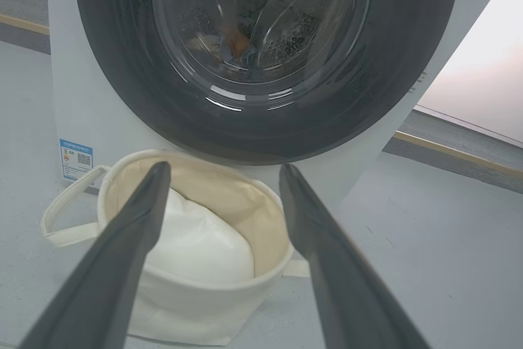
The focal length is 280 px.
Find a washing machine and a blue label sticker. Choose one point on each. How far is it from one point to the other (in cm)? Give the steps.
Washing machine: pixel (274, 83), depth ≈ 48.7 cm
Blue label sticker: pixel (77, 154), depth ≈ 58.2 cm
Difference across the image ≈ 42.0 cm
Depth difference = 58.2 - 48.7 = 9.5 cm
Straight-line distance = sqrt(difference across the image^2 + depth difference^2) = sqrt(42.0^2 + 9.5^2) = 43.1 cm
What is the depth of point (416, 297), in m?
0.653
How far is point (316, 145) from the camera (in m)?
0.464
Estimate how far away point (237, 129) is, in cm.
47.0
